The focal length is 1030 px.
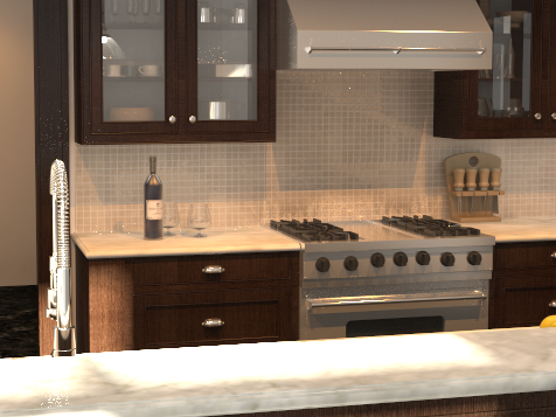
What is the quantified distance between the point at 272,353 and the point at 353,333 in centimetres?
279

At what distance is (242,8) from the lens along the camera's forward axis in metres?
4.69

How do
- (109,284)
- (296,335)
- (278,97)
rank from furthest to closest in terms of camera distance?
1. (278,97)
2. (296,335)
3. (109,284)

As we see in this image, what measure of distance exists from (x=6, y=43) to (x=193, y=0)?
12.8 feet

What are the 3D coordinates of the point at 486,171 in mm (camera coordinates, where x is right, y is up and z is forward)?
(1051, 192, 5316)

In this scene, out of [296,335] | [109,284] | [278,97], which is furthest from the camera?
[278,97]

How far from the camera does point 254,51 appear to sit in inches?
186

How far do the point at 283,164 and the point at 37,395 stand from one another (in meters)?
3.55

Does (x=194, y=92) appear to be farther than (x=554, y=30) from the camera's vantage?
No

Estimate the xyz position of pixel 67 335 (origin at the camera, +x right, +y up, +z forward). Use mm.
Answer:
(-414, -250, 2013)

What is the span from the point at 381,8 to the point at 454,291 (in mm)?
1327

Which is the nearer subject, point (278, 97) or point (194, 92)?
point (194, 92)

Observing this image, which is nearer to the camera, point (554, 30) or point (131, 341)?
point (131, 341)

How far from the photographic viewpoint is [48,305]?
219 cm

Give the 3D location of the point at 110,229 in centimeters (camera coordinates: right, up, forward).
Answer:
(-80, -10, 491)

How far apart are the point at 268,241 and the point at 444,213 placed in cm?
122

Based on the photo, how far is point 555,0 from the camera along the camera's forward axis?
5.14 metres

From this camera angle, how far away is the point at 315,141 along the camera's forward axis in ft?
17.0

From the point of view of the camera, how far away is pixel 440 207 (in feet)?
17.8

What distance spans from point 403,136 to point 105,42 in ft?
5.41

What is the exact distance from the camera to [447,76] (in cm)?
517

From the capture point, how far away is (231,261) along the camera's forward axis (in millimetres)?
4478

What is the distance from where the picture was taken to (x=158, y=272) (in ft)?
14.4
